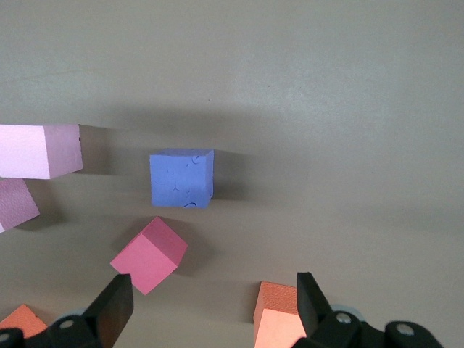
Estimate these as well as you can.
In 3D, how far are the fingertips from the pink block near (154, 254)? 7.4 inches
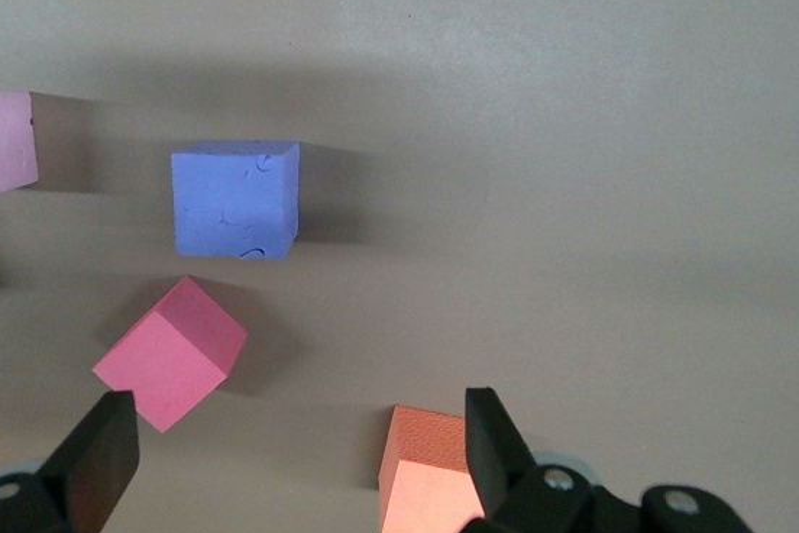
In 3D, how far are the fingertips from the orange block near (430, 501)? 9.1 inches
